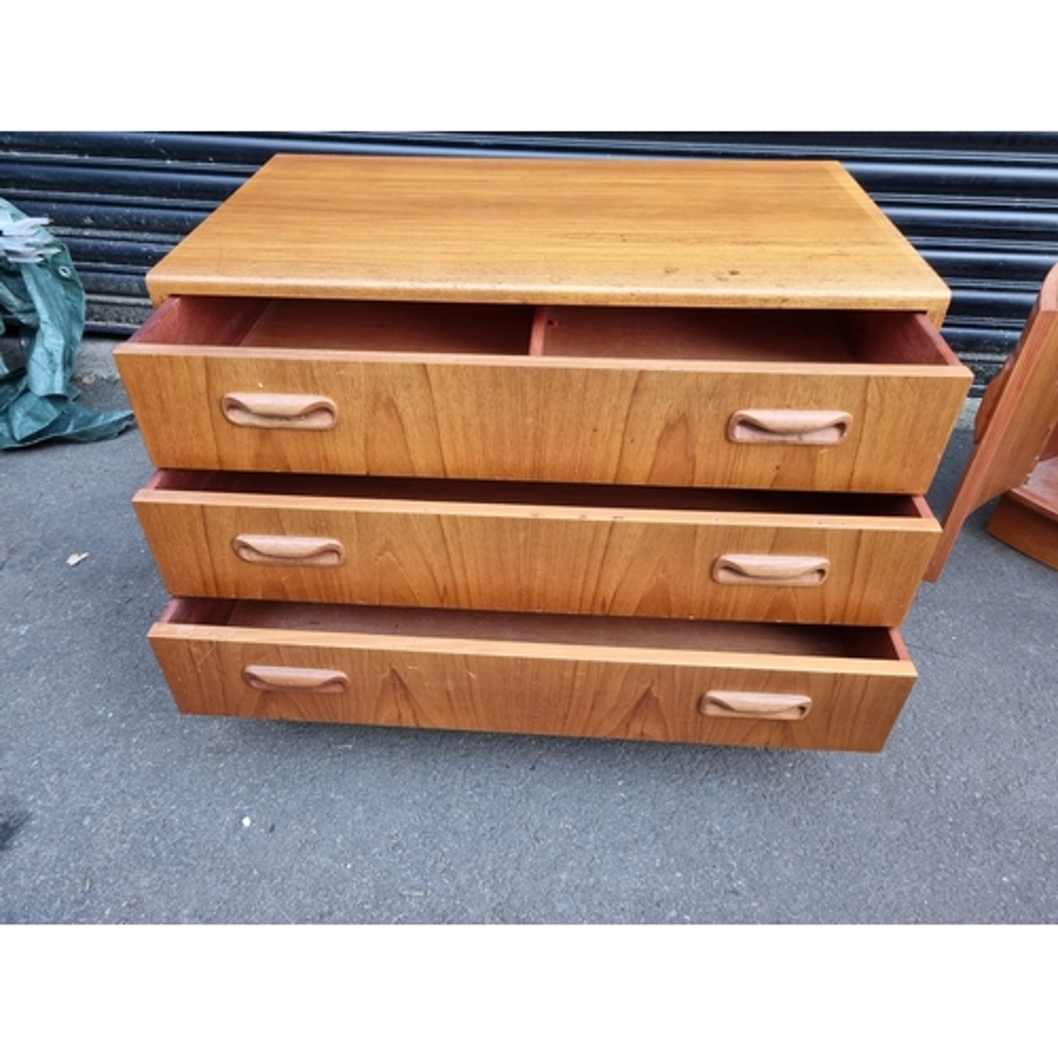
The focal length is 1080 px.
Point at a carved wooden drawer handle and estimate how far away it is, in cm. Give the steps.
Position in the image: (788, 426)
Opposite edges: (728, 428), (851, 424)
Size in pixels = sqrt((851 - 728)^2 + (428 - 424)^2) = 123 px
Physical size ≈ 11.3 cm
Depth = focal length * physical size / size in pixels = 1080 * 11.3 / 123 = 99.2 cm
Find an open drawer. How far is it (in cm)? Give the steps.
Position in the image: (549, 392)
Opposite edges: (123, 379), (961, 398)
Size in pixels = sqrt((961 - 123)^2 + (398 - 379)^2) = 838 px
Physical size ≈ 79.1 cm
Depth = focal length * physical size / size in pixels = 1080 * 79.1 / 838 = 101.9 cm
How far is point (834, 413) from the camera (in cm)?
99.1
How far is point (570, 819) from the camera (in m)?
1.23
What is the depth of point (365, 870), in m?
1.18
